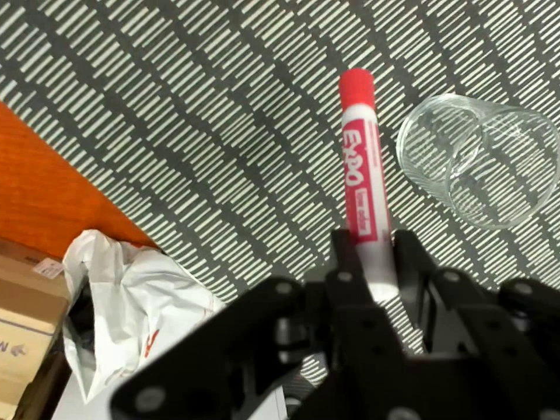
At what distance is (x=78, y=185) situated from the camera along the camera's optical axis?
2.847 ft

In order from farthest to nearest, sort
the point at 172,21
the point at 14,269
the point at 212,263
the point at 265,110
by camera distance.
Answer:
the point at 14,269, the point at 212,263, the point at 265,110, the point at 172,21

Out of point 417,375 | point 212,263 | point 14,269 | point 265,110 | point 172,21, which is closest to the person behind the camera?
point 417,375

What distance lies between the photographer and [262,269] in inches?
14.40

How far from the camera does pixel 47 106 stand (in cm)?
29.9

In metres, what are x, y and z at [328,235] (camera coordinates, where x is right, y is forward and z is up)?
(0.041, 0.363, -0.022)

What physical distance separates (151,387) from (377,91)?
0.953 ft

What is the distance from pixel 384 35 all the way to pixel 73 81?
0.723 ft

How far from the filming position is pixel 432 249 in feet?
1.266

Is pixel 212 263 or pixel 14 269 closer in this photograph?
pixel 212 263

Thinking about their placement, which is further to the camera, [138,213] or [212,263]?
[212,263]

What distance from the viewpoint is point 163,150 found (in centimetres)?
31.8

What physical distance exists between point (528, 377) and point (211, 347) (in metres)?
0.064

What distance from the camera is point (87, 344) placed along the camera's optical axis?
836 mm

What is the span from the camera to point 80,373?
80.0 centimetres

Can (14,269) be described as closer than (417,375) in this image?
No

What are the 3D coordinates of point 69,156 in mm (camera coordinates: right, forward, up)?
(-152, 315, 39)

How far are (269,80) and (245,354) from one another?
24.7 centimetres

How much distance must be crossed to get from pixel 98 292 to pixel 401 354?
76.9cm

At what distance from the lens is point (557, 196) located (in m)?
0.389

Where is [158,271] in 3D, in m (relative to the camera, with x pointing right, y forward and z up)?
(-0.237, 0.843, -0.120)

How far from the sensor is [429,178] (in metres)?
0.353

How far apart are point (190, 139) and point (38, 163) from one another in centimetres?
66.2
